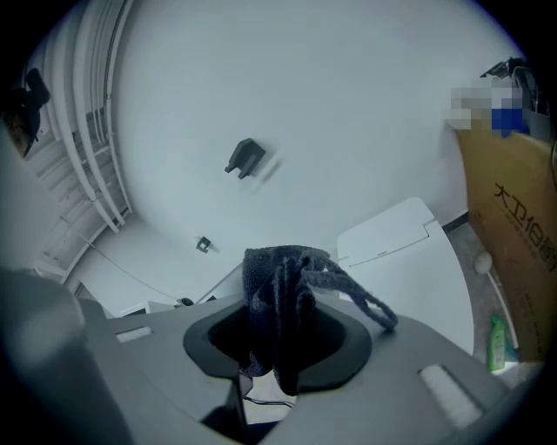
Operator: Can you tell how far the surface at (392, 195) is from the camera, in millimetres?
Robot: about 501 mm
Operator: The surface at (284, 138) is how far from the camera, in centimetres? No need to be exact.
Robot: about 50 cm
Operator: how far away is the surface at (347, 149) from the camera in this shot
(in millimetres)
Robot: about 448 mm
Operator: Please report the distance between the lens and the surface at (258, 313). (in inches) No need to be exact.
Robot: about 3 in
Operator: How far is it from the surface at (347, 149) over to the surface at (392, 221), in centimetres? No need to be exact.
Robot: about 34 cm
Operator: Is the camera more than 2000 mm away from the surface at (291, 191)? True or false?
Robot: false
